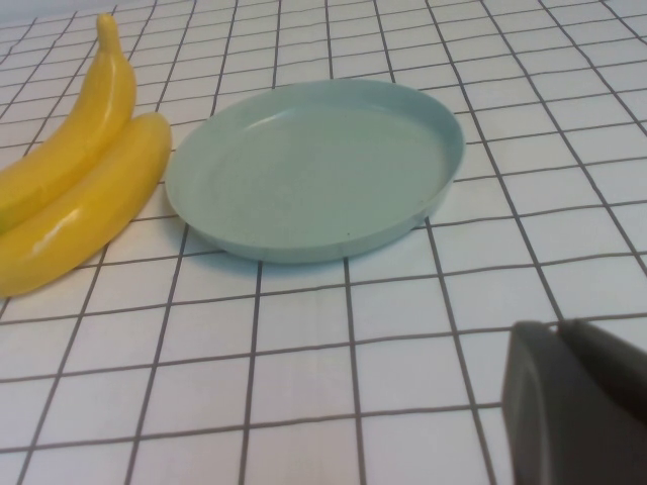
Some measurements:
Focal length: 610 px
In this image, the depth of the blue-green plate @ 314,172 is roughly 400 millimetres.
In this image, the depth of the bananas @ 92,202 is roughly 353 millimetres.
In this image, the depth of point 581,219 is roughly 338 millimetres.
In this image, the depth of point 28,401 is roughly 290 millimetres.
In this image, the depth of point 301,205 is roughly 375 millimetres.
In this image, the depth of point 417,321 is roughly 297 millimetres.
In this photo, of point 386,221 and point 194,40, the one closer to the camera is point 386,221.
